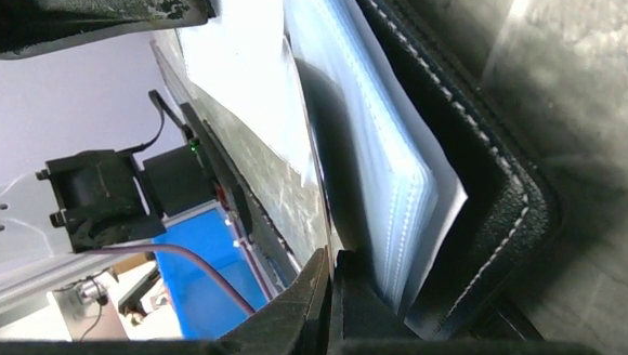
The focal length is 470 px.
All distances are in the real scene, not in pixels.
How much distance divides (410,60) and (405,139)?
0.52 inches

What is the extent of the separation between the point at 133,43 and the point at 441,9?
2.271ft

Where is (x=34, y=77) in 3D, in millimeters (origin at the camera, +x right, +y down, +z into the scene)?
(-365, -130, 652)

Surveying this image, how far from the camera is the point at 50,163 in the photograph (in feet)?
1.408

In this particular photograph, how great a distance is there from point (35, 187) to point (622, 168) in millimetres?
452

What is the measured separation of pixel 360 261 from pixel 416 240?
0.142ft

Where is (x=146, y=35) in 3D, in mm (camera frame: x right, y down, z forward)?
(-235, -201, 695)

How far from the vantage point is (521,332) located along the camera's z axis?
84 millimetres

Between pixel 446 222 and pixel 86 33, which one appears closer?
pixel 446 222

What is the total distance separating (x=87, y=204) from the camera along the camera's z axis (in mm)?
421

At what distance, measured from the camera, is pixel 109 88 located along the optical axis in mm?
704

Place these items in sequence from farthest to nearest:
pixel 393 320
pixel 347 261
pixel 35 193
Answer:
pixel 35 193
pixel 347 261
pixel 393 320

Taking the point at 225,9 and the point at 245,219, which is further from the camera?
the point at 245,219

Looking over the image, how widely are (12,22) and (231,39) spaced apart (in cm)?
7.3

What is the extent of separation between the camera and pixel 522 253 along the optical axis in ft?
0.222

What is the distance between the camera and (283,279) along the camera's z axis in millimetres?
379

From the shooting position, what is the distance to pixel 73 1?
155 mm

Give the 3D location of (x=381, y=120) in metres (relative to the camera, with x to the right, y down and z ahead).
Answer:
(0.012, -0.010, 0.079)

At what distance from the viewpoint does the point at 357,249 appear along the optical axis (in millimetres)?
123

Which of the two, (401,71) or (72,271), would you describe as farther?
(72,271)

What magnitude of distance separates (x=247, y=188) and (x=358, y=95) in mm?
304

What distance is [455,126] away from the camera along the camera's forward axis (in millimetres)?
71

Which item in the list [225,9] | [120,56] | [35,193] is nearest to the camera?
[225,9]
